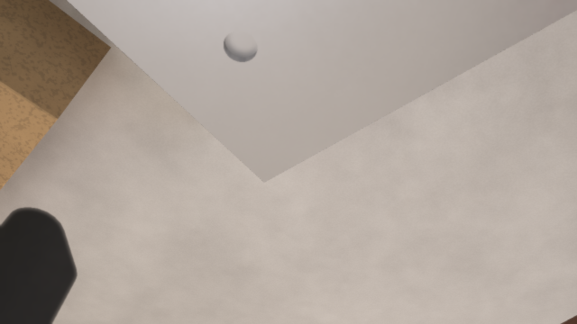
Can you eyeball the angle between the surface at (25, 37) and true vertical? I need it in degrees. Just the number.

0

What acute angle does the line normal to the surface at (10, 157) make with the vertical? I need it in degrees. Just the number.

0

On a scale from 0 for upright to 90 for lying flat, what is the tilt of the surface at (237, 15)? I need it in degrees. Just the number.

90

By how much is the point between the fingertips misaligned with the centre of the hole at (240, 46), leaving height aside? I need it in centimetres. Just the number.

3.8

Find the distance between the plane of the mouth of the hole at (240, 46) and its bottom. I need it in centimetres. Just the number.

0.3

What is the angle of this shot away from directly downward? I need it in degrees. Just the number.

41

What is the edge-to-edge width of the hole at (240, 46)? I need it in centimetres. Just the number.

1.2

